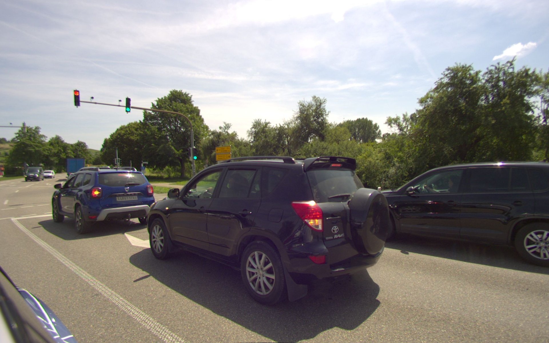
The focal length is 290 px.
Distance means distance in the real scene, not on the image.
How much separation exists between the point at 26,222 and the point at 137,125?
4650cm

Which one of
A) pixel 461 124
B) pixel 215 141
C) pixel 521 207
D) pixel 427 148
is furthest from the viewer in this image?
pixel 215 141

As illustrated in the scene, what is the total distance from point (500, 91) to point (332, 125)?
13.8 metres

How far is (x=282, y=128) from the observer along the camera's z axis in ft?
91.4

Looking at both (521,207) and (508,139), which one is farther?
(508,139)

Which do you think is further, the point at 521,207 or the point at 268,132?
the point at 268,132

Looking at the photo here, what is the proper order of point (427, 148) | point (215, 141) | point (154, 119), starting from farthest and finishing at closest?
point (154, 119)
point (215, 141)
point (427, 148)

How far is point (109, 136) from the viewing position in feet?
165

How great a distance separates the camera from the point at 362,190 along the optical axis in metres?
3.35

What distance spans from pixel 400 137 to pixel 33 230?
20399 millimetres

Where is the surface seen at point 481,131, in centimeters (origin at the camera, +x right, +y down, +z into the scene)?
(1187, -212, 1607)

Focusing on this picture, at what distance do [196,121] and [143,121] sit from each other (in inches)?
332

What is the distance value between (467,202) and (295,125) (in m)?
19.4

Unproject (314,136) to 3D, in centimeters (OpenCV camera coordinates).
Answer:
(378, -279, 2424)

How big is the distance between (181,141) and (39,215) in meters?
34.9

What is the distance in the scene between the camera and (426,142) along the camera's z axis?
1804cm

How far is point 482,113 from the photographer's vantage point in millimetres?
13517

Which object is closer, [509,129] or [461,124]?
[509,129]

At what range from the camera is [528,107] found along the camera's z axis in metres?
12.6

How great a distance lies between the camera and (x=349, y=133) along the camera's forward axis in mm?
26629

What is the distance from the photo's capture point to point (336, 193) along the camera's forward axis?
3162 mm

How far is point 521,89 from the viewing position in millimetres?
13621

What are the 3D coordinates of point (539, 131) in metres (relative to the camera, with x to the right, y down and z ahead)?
(11.88, -1.68, 12.59)
